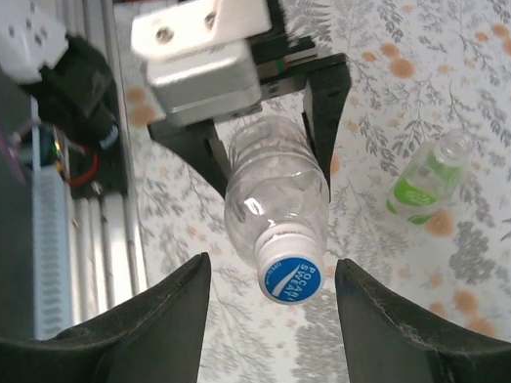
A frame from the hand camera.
The horizontal direction the green bottle must move in the image to reach the white cap at pixel (290, 275) is left.
Toward the white cap at pixel (290, 275), the green bottle must move in the image in this vertical direction: down.
Compared with the white cap at pixel (290, 275), the green bottle is, in distance from the camera, farther.
